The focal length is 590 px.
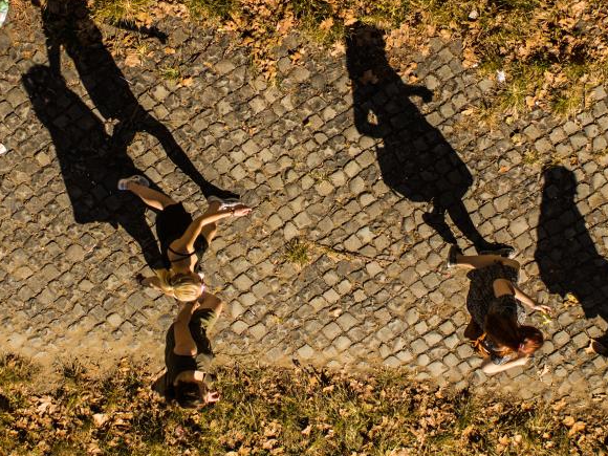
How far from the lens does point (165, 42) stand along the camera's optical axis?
604 centimetres

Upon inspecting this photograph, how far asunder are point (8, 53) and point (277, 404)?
4652 mm

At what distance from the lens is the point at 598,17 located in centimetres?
649

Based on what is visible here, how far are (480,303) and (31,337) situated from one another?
15.8 ft

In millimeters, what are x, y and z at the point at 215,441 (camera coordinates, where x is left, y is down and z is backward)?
(981, 2355, -6460)

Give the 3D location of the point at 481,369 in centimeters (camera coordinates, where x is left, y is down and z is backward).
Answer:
(-184, 148, -639)

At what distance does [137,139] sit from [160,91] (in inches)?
21.8

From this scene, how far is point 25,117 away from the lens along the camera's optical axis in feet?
19.3

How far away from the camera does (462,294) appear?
662 centimetres

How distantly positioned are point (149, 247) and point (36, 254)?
1.19 meters

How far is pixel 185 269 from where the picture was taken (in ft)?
17.4

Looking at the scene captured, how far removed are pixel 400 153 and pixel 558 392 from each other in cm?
323

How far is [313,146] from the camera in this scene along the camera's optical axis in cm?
627

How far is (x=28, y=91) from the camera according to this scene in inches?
231

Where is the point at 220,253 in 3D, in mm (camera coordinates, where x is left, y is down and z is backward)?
(897, 270, -6295)

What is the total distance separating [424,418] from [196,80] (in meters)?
4.45

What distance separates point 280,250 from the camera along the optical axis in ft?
20.9

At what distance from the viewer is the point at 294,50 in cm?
619
